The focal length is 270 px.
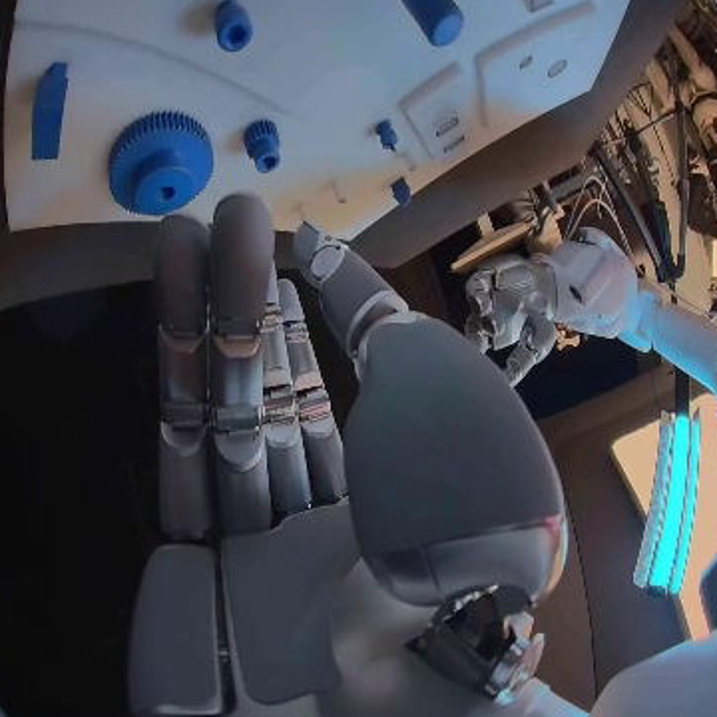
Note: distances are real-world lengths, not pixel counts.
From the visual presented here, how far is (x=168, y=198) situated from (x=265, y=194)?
3.72 inches

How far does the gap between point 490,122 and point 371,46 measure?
0.181 meters

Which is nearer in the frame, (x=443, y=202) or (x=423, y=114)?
(x=423, y=114)

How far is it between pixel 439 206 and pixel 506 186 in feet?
0.593

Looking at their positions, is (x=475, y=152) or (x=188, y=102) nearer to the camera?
(x=188, y=102)

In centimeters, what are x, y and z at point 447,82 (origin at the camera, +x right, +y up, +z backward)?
(6.4, 15.8, -14.7)

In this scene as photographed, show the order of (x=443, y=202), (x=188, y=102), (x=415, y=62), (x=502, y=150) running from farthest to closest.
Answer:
(x=443, y=202), (x=502, y=150), (x=415, y=62), (x=188, y=102)

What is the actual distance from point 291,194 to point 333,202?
0.060 metres

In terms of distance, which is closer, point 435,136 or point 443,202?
point 435,136

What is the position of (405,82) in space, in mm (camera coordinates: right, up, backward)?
(32, 151, -145)

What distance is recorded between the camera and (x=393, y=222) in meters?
0.412

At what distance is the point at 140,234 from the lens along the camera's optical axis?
159 mm

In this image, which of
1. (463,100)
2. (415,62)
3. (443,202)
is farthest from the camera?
(443,202)

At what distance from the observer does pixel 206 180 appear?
0.128 meters

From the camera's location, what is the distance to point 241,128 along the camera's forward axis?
0.126 m

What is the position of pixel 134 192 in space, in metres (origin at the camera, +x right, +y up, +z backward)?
(-0.118, 0.069, -0.101)

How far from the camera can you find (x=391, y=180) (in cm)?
27.1

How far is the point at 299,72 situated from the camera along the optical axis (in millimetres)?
107

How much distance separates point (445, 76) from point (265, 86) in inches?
4.99

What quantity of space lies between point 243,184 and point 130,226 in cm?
9.0

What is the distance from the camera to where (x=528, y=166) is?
1.281 feet

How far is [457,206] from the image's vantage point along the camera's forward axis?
46.4 centimetres

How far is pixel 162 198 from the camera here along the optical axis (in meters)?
0.112
